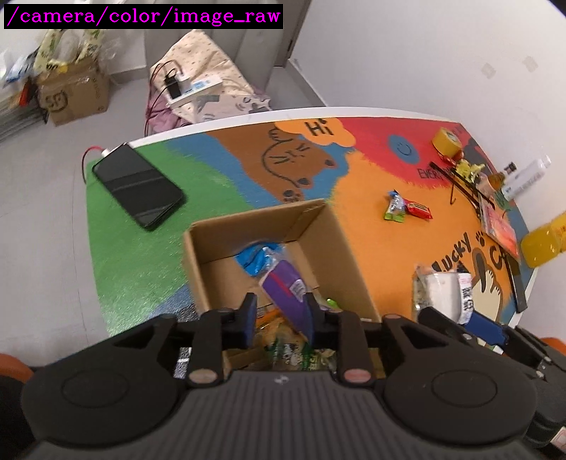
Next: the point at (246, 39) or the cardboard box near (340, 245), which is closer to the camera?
cardboard box near (340, 245)
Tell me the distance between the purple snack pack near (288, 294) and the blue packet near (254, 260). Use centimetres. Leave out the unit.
6.3
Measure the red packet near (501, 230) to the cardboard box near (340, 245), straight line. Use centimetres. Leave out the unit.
58.8
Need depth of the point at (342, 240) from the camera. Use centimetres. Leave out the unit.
27.5
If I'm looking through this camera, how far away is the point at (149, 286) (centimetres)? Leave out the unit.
29.2
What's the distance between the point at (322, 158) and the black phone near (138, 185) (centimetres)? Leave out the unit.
31.1
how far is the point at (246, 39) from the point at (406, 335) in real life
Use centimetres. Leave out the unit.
100.0
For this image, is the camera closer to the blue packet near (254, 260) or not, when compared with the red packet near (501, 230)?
yes
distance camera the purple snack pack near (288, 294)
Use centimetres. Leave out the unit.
26.9
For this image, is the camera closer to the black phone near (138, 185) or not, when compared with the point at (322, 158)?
yes
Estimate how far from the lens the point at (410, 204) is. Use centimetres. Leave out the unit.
45.0
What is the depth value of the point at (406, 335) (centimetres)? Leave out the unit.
8.7
